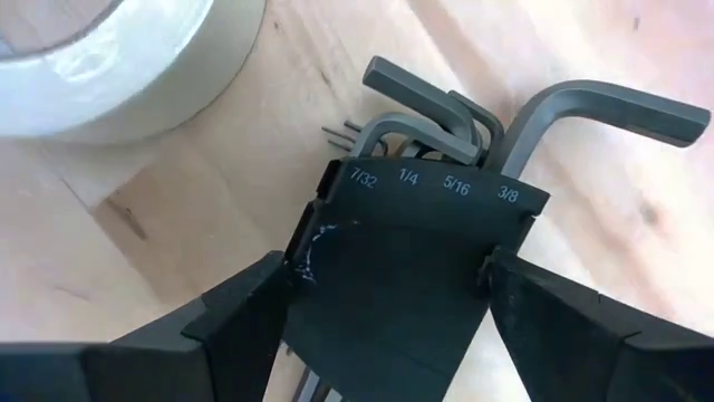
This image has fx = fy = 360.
the black holder @ 413,257 / the spot at pixel 113,248 distance (mm): 83
far object the spot at pixel 562,315 vs the spot at pixel 608,166: spot at pixel 608,166
distance from camera to the black holder @ 413,257 (mm): 96
sensor-to-spot at pixel 393,61 distance (mm): 100
depth at the spot at pixel 579,174 (mm): 109
camera depth of the spot at pixel 41,319 (mm): 101
the spot at pixel 675,313 range from camera (mm): 119
measured depth of the spot at pixel 113,248 (mm): 99
